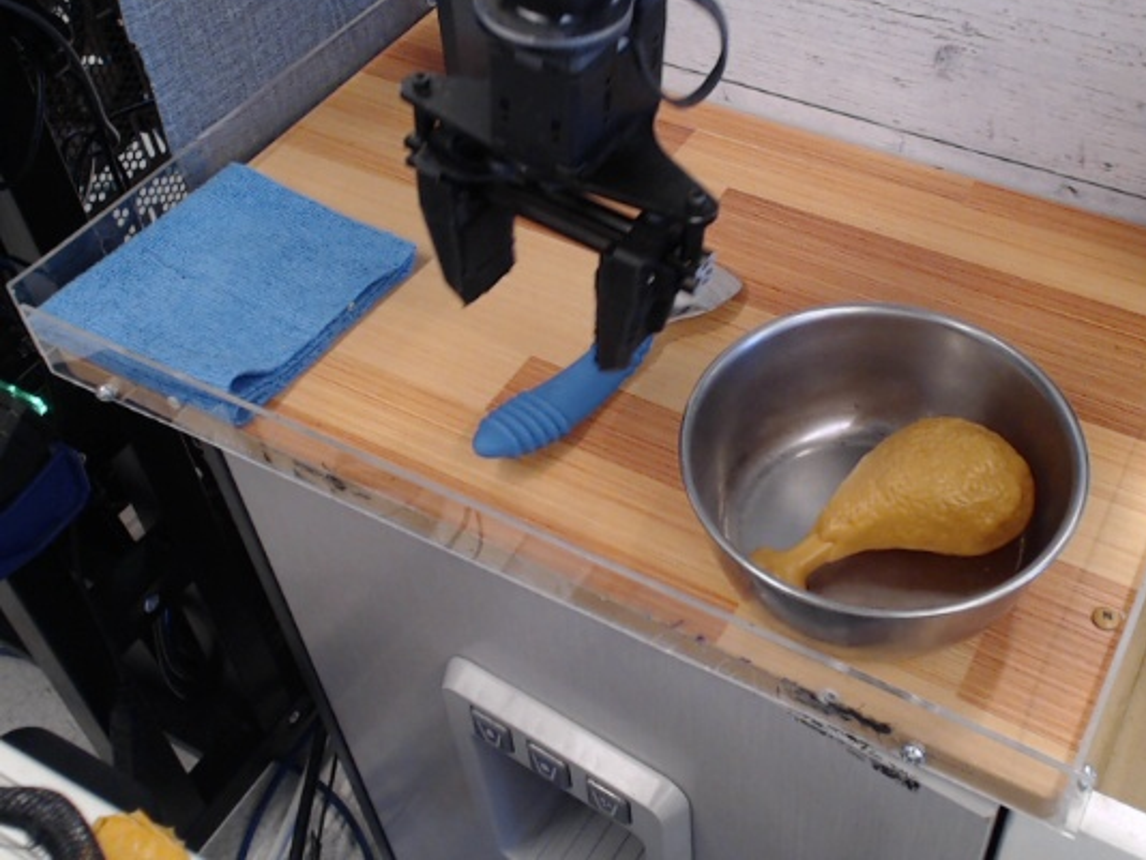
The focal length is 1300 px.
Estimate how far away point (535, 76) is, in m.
0.335
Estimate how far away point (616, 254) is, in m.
0.352
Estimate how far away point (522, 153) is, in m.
0.354
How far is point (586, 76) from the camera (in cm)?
33.4
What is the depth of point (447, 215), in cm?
38.1
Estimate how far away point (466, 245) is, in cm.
39.4
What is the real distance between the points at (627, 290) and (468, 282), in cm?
6.9
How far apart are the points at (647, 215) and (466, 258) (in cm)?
7.0
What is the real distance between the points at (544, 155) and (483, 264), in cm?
6.8
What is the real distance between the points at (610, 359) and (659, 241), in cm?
4.5
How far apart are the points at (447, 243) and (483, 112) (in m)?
0.043
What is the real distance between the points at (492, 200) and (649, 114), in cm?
5.2
